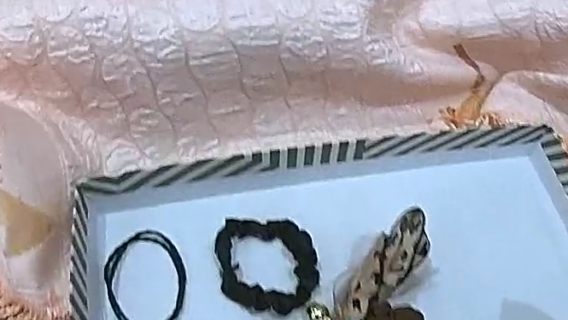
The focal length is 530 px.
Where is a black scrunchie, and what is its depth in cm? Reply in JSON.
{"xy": [259, 299], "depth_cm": 28.7}
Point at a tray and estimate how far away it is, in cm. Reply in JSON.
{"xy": [524, 288], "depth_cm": 32.3}
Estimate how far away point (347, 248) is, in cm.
32.5
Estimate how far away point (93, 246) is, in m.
0.297
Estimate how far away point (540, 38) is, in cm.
35.4
